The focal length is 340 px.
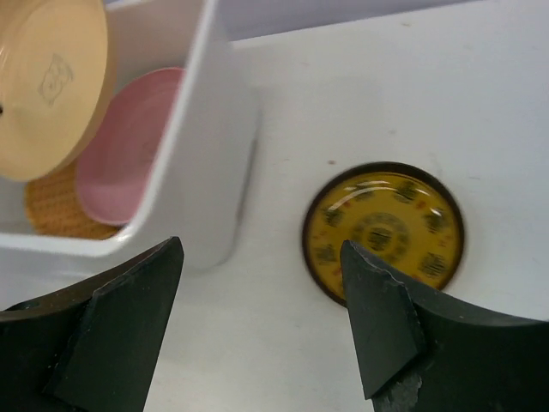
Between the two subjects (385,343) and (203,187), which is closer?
(385,343)

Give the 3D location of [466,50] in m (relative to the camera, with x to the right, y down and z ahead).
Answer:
(0.214, -0.180, 0.371)

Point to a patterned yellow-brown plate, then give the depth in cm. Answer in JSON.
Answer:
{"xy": [383, 230], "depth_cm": 32.8}

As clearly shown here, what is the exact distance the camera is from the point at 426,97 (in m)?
0.367

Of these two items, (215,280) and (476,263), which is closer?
(476,263)

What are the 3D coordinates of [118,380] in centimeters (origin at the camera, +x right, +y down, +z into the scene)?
(-4.2, 4.6, 9.0)

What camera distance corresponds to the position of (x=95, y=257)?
23.1 cm

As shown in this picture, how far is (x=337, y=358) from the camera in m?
0.304

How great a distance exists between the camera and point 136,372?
0.333ft

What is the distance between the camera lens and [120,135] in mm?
419

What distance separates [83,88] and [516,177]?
15.67 inches

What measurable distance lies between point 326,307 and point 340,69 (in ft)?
0.967

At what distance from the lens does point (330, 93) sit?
1.375ft

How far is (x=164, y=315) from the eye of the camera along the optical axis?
127mm

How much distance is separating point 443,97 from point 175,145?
28.8 centimetres

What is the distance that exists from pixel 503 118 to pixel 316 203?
0.202 meters

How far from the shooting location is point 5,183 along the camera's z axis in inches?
17.08

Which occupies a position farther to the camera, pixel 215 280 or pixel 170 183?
pixel 215 280
